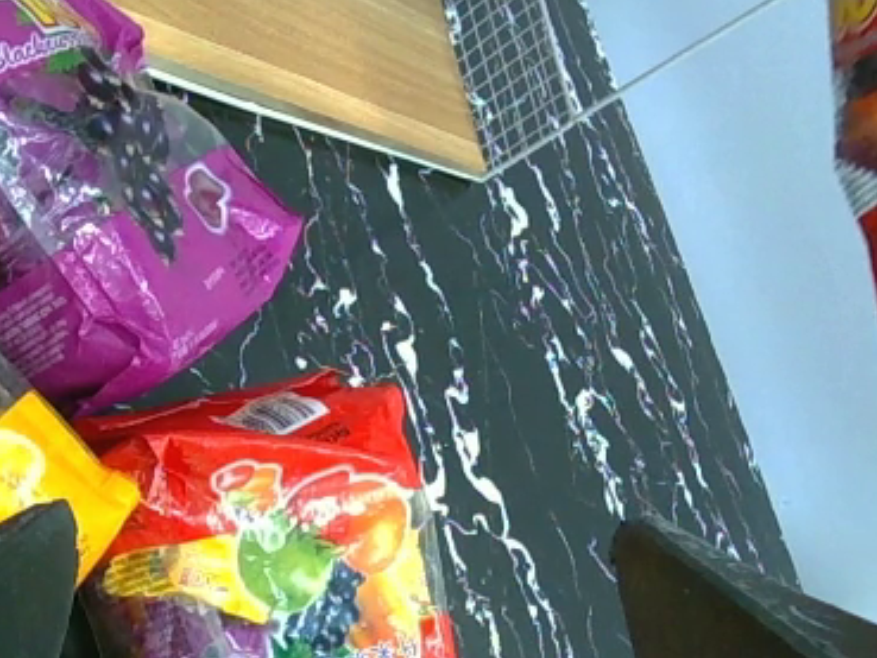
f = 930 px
### If the red gummy bag @ (272, 623) gets towed away from the middle of the image, which side goes first, left or right?
(A) left
(B) right
A

### Would the red gummy bag @ (272, 623) have to move rightward in the picture to reach its centre?
(A) yes
(B) no
A

